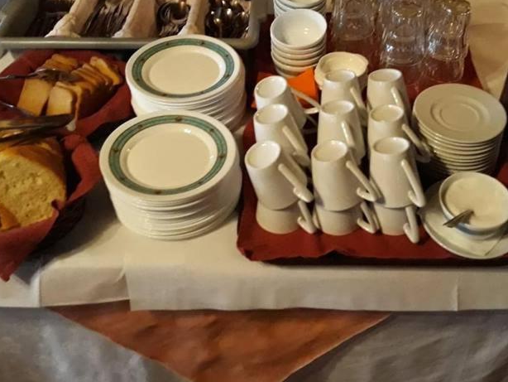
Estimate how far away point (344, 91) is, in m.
0.837
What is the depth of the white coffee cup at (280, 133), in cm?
77.1
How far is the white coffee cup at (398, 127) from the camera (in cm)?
77.3
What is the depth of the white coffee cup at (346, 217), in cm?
77.2
